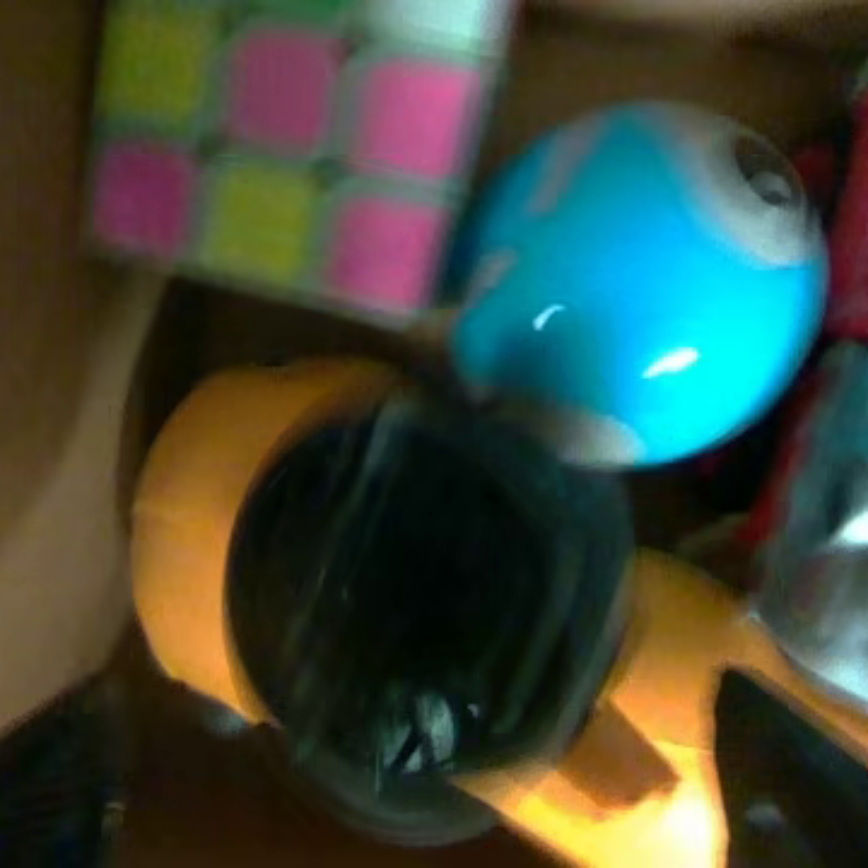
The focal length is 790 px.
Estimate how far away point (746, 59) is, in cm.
15.6
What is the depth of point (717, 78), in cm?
15.8
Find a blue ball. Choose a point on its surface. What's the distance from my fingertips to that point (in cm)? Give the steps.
Where the fingertips would meet: at (394, 718), depth ~ 9.5 cm
Blue ball: at (640, 254), depth ~ 11.1 cm
Forward = object depth - fingertip depth = 11.1 - 9.5 = 1.6 cm
Right of the fingertips ~ 3.5 cm
Down from the fingertips ~ -6.0 cm
Total distance = sqrt(forward**2 + right**2 + down**2) = sqrt(1.6**2 + 3.5**2 + (-6.0)**2) = 7.1 cm
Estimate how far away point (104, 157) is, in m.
0.123
